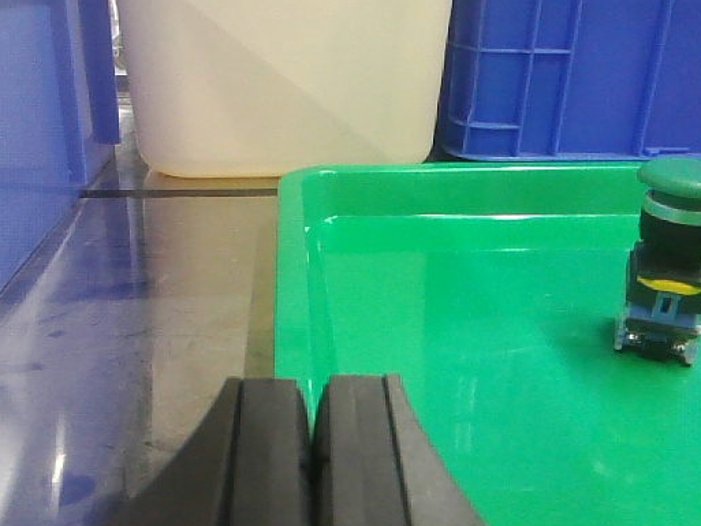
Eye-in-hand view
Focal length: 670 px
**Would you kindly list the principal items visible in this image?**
Gripper jaws, green tray, small dark toy-like object, cream container, blue containers

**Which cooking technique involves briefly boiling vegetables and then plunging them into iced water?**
Blanching

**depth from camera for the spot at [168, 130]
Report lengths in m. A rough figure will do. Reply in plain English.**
Seen from the camera, the spot at [168, 130] lies at a depth of 0.46 m.

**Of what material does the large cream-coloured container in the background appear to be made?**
It appears to be made of plastic.

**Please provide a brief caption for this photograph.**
A robotic gripper approaches a tray holding a small object, with several containers nearby.

